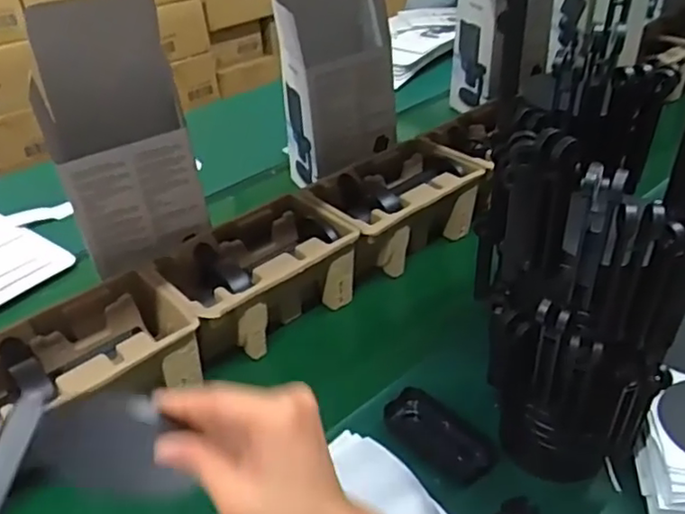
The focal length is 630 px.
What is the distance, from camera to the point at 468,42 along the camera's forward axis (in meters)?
1.222

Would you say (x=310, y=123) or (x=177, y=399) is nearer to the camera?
(x=177, y=399)

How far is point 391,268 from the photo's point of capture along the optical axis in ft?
2.734

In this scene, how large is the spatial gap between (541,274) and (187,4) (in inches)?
72.21

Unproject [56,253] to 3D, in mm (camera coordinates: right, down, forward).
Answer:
(-421, -5, 925)

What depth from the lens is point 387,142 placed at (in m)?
1.003

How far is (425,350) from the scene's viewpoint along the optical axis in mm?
739

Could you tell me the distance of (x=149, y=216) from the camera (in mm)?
752

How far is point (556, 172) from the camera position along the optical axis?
0.403 metres

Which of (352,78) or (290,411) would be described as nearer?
(290,411)

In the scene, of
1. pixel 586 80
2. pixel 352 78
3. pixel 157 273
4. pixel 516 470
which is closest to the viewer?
pixel 586 80

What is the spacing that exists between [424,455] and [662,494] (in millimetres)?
203

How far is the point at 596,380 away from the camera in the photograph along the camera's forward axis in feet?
1.538

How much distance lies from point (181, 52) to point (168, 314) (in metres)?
1.532

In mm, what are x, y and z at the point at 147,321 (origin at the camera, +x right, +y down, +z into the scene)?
(-219, 72, 705)

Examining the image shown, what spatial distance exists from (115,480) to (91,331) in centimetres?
16.2

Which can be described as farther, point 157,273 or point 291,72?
point 291,72

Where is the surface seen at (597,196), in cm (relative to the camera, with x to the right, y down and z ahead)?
(15.7, -3.8, 38.8)

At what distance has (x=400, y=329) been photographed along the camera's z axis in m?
0.772

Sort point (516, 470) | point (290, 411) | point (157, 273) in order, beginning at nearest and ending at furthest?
point (290, 411), point (516, 470), point (157, 273)

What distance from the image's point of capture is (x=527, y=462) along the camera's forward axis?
578 millimetres

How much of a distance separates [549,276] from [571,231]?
0.124ft

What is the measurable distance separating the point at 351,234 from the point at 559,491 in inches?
13.84
